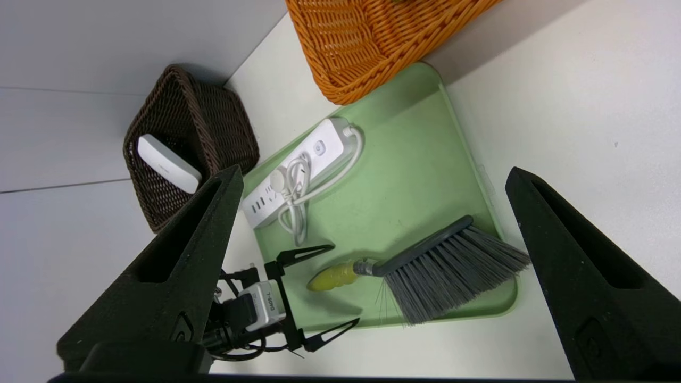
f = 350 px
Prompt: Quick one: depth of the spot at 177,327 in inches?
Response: 3.1 in

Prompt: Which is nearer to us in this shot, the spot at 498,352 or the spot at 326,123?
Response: the spot at 498,352

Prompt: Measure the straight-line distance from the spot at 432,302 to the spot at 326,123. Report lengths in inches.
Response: 9.0 in

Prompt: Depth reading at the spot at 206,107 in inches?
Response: 19.1 in

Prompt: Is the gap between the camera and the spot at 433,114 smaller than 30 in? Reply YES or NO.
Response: YES

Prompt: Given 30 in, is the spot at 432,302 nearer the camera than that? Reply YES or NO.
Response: YES

